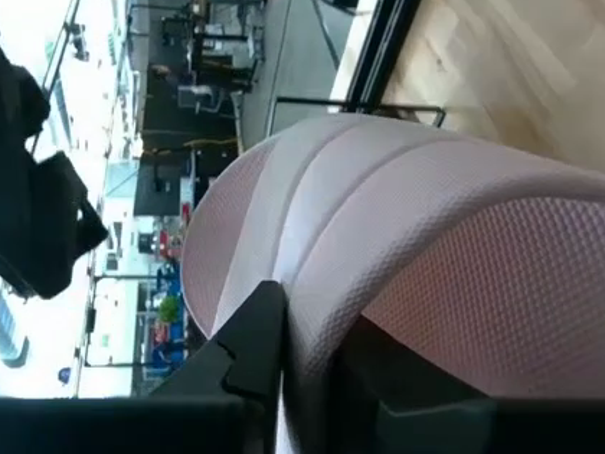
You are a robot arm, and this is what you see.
Q: how far past the surface at (336,140) is the surface at (248,205), depth-wise
(1) 0.6 centimetres
(2) 1.3 centimetres
(3) 5.7 centimetres
(4) 2.7 centimetres
A: 4
Q: checking depth order, the surface at (114,137) or the surface at (321,352) nearer the camera?
(1) the surface at (321,352)
(2) the surface at (114,137)
A: 1
Q: Distance from camera: which is greater, the surface at (578,290) or the surface at (418,244)?
(1) the surface at (418,244)
(2) the surface at (578,290)
A: 2
Q: Depth estimate for the surface at (175,62), please.
(1) 181.7 centimetres
(2) 307.2 centimetres
(3) 877.7 centimetres
(4) 519.2 centimetres
A: 4
Q: Can you measure the surface at (321,352) to the surface at (578,290)?
(1) 4.4 centimetres
(2) 7.7 centimetres
A: 2
